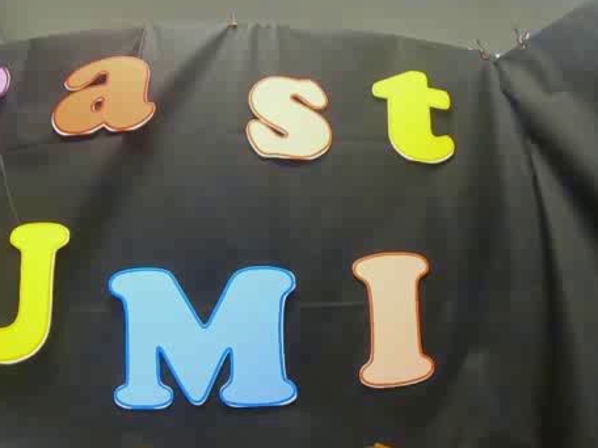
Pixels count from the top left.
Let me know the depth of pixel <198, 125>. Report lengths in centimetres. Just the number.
84
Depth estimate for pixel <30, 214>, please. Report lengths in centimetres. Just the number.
70
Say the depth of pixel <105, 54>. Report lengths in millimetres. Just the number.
848
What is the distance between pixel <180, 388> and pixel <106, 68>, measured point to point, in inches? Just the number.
31
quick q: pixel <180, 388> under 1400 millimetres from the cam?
yes
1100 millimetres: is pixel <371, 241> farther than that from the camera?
no
